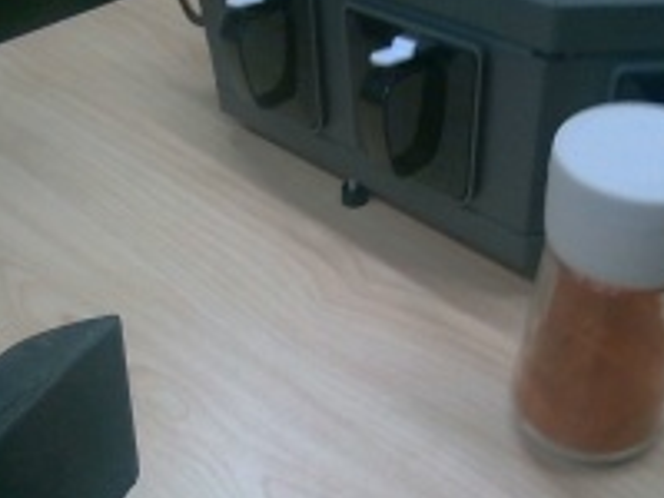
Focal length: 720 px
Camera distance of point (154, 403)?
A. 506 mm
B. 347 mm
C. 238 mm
B. 347 mm
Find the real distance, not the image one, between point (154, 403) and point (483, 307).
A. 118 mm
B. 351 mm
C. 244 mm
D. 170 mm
D. 170 mm
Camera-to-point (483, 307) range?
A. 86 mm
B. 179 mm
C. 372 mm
C. 372 mm
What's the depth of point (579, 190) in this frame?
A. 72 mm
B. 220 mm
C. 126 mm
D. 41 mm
B. 220 mm
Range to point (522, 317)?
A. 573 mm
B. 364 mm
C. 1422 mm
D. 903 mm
B. 364 mm
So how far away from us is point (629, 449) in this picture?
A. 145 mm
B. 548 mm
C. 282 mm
C. 282 mm
